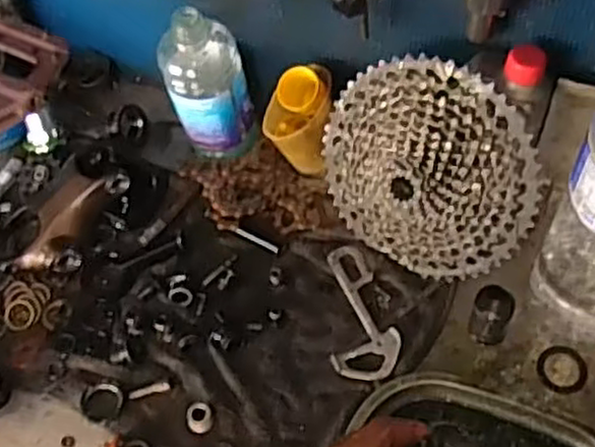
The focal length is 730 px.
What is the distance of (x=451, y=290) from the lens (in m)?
0.65

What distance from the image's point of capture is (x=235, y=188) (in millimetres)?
715

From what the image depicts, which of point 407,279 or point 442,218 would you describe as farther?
point 407,279

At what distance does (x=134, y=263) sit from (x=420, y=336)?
27.3cm

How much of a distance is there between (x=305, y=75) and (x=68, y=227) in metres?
0.26

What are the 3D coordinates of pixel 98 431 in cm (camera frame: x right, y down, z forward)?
(-16.4, 17.1, 62.4)

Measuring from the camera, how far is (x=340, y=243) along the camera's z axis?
2.230ft

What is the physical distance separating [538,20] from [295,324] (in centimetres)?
32.8

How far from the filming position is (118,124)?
0.75m

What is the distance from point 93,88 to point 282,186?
0.26 metres

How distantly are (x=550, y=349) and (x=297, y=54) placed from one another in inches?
13.74

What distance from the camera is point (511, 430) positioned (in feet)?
1.93

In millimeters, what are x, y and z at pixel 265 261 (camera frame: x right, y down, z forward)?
(-28, 34, 680)

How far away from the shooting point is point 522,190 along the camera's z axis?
57.4cm

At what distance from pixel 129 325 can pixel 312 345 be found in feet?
0.54

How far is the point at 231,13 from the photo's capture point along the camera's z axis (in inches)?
27.63

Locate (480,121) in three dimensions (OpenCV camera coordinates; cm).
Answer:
(14.6, -8.1, 56.7)

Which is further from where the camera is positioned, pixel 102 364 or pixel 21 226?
pixel 21 226

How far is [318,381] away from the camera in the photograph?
623 mm

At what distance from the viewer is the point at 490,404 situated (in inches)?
23.05
